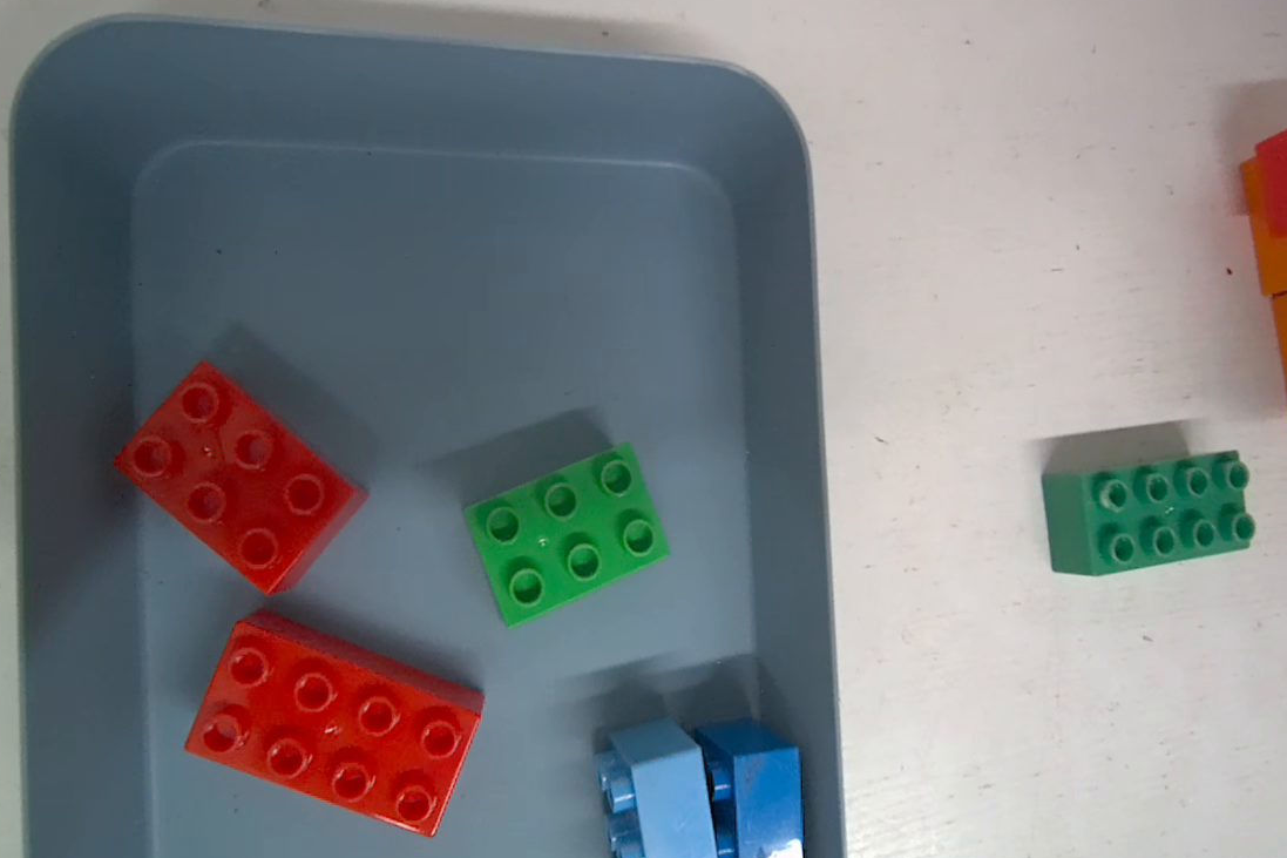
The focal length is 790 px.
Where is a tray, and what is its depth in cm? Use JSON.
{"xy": [402, 90], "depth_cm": 20.5}
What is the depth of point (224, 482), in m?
0.194
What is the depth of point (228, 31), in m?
0.182
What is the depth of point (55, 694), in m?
0.173
